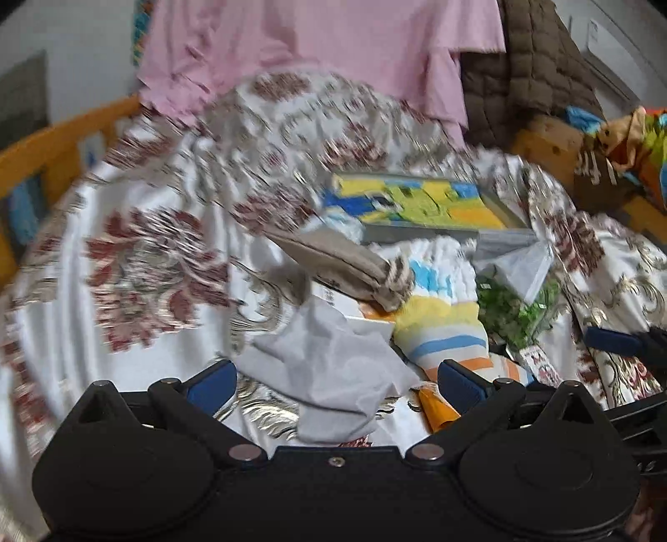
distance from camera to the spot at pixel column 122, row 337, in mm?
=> 196 millimetres.
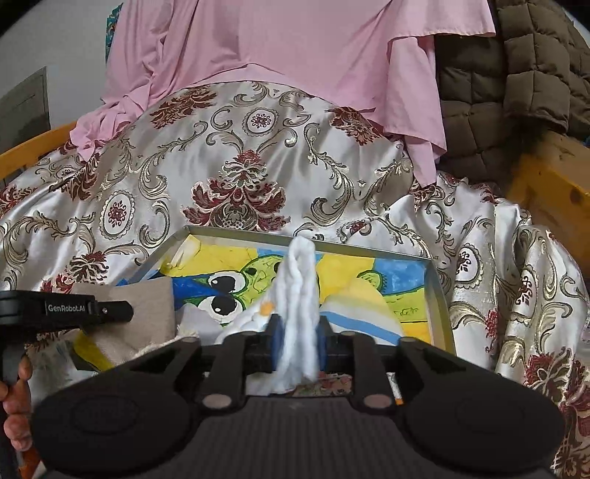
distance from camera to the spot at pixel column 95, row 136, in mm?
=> 522 millimetres.
